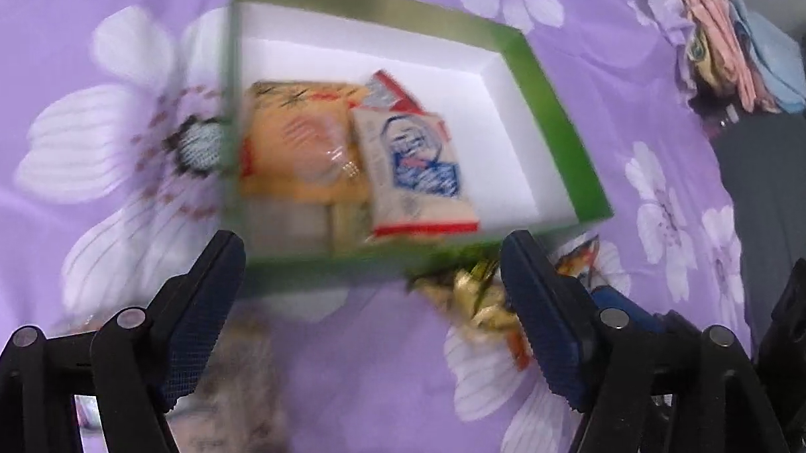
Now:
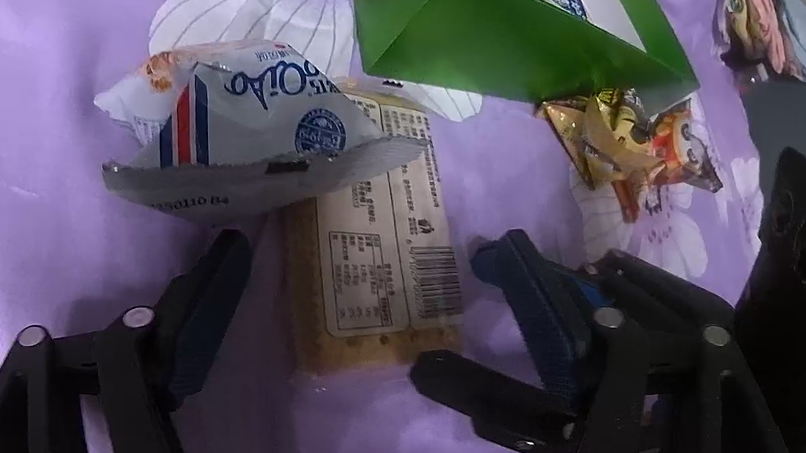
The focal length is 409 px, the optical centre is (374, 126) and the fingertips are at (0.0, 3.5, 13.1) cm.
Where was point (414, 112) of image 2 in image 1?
[259, 338]
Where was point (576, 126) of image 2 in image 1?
[447, 305]
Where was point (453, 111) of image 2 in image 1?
[313, 312]
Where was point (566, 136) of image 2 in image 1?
[441, 308]
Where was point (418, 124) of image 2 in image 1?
[260, 353]
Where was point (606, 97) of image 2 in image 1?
[480, 272]
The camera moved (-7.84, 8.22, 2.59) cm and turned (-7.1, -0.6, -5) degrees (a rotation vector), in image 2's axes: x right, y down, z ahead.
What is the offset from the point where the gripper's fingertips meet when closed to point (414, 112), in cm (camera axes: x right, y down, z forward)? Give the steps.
In image 1: (259, 338)
Lens distortion: too large to triangulate
Depth by eye ≈ 16.2 cm
Right of the camera = (x - centre x) * depth / focal length = (414 - 374) * 16.2 / 409 = 1.6 cm
Down from the camera = (y - centre y) * depth / focal length = (112 - 126) * 16.2 / 409 = -0.6 cm
Offset = (right, down, depth) - fingertips = (1.6, -0.6, 16.2) - (0.0, 3.5, 13.1) = (1.6, -4.1, 3.1) cm
Between the fingers? no
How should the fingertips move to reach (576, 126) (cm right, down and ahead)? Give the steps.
In image 1: (447, 305)
Lens distortion: too large to triangulate
Depth by eye ≈ 21.9 cm
Right of the camera ≈ 11.8 cm
Down from the camera ≈ 0.0 cm
Offset = (right, down, depth) - fingertips = (11.8, 0.0, 21.9) - (0.0, 3.5, 13.1) = (11.8, -3.5, 8.8) cm
Between the fingers? no
